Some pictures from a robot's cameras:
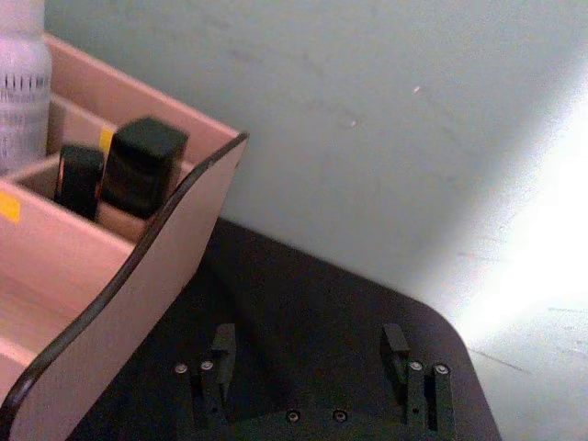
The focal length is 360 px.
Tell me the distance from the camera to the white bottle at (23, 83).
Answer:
~17.1 cm
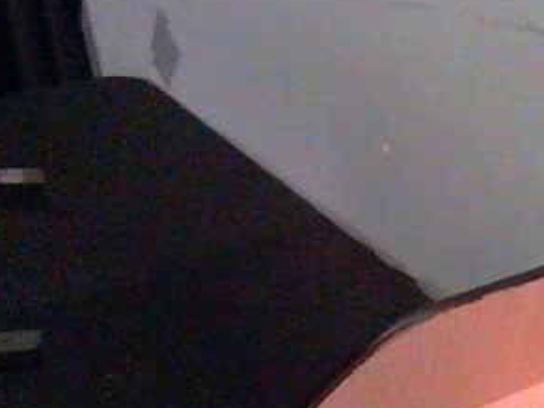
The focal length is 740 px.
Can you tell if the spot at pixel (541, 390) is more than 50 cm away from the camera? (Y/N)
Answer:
N
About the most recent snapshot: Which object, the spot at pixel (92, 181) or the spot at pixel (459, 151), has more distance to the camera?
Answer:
The spot at pixel (92, 181)
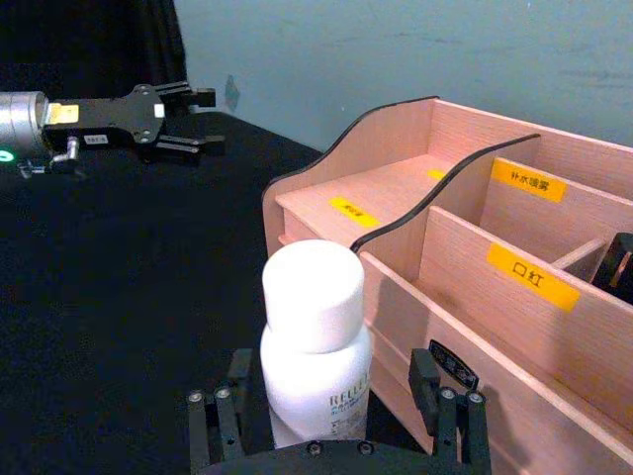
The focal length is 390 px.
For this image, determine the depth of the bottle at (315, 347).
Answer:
~13.2 cm
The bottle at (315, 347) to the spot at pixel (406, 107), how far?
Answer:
~28.0 cm
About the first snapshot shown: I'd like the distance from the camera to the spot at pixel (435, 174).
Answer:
~36.0 cm
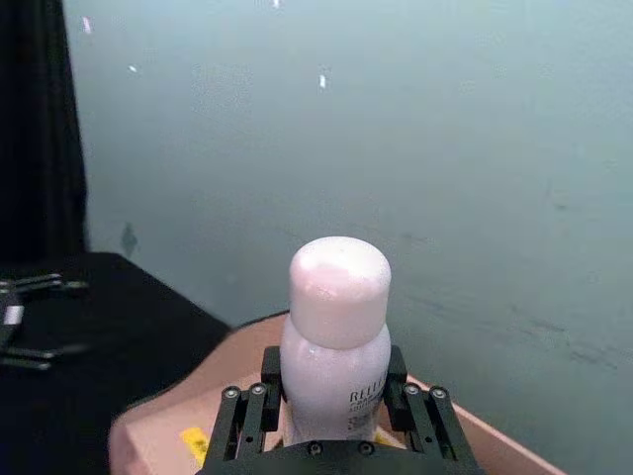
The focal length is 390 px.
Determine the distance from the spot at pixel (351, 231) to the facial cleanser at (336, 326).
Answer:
~31.4 cm
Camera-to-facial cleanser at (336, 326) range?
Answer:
~11.9 cm
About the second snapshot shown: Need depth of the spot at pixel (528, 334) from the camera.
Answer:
~25.6 cm
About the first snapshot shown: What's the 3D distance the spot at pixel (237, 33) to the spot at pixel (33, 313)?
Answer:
~26.3 cm
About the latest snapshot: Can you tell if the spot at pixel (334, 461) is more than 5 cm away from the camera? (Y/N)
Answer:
Y
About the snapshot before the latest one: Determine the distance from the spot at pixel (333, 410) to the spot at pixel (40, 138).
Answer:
~33.1 cm
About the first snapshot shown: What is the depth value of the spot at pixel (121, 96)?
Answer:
~25.6 cm
